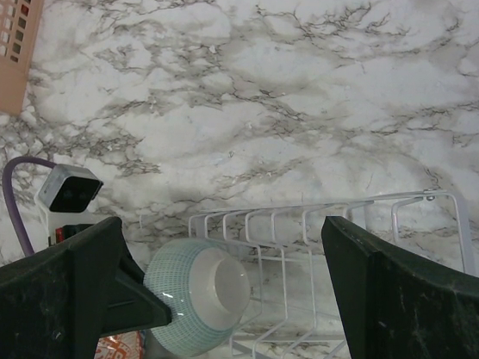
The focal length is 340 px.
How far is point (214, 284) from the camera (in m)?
0.29
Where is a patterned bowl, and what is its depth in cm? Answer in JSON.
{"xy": [193, 275], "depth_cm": 28.8}
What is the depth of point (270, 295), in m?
0.42
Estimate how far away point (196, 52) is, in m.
0.48
